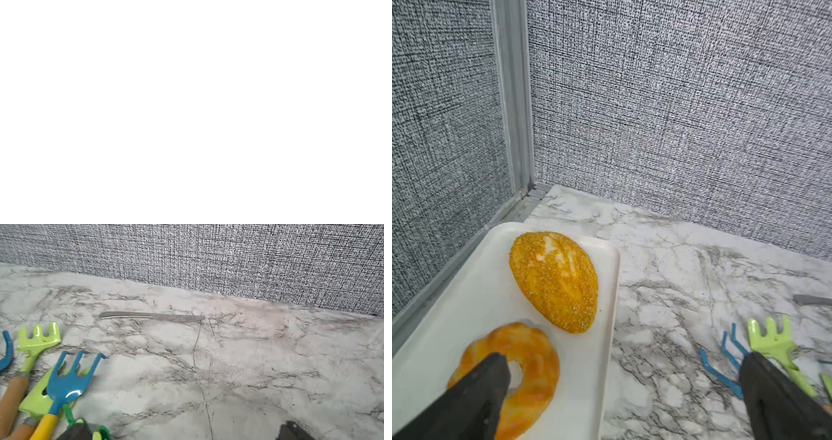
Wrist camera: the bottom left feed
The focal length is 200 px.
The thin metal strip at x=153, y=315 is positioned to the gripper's left.
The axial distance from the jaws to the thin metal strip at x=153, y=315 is 34.0 cm.
